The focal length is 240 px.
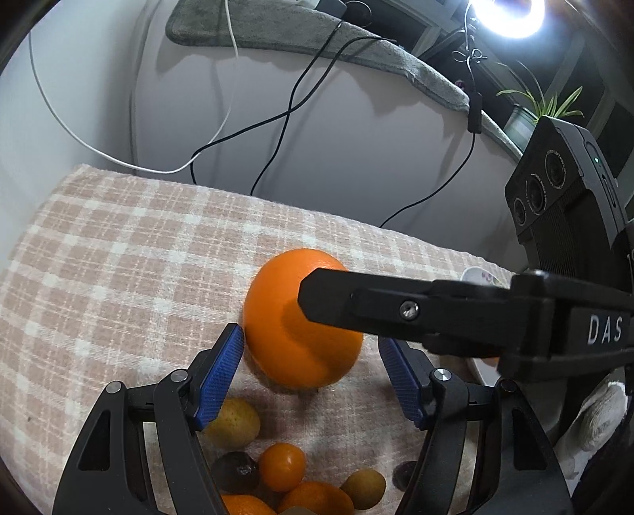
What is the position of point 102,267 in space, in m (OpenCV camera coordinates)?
(-0.141, 0.003, 0.119)

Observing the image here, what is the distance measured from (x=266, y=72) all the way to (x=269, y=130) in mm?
90

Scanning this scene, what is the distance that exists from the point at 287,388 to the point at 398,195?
1.275 ft

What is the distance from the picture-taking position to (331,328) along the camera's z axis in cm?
10.0

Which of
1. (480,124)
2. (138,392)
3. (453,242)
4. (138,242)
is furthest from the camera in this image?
(453,242)

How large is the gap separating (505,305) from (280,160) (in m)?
0.365

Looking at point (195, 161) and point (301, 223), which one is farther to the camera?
point (195, 161)

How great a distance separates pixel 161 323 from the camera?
121 mm

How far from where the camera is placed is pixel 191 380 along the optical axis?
0.070 meters

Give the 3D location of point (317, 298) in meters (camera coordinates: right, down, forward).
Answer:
(0.002, 0.012, 0.079)

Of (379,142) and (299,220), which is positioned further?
(379,142)

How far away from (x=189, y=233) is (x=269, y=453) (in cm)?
15.4

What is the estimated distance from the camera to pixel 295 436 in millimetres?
113

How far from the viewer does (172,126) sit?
0.899 feet

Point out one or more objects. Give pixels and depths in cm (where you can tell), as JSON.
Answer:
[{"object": "pink checked cloth", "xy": [118, 258], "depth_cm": 12.8}, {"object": "bright lamp", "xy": [507, 15]}, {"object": "large orange", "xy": [300, 324]}, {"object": "grey towel", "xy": [317, 35]}]

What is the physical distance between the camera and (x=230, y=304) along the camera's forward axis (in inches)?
5.76

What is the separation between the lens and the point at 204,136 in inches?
11.74

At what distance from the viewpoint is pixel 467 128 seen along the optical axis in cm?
27.3
